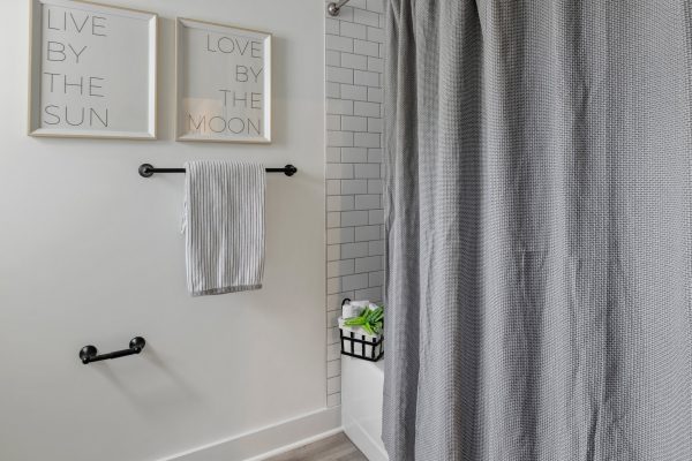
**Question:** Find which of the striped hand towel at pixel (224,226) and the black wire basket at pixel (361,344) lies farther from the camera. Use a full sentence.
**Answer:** Measured from the camera, the farther of the striped hand towel at pixel (224,226) and the black wire basket at pixel (361,344) is the black wire basket.

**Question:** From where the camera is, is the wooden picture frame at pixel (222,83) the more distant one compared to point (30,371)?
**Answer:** yes

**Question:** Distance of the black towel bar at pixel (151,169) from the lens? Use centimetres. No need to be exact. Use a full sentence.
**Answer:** The camera sees the black towel bar at pixel (151,169) at a depth of 176 cm.

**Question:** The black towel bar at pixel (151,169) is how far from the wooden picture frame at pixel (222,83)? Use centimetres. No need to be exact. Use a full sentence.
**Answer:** In the real scene, the wooden picture frame at pixel (222,83) and the black towel bar at pixel (151,169) are separated by 45 cm, point to point.

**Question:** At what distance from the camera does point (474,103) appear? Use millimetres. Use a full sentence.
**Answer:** The camera is separated from point (474,103) by 1470 mm.

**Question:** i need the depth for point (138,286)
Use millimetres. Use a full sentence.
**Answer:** From where the picture was taken, point (138,286) is about 1798 mm away.

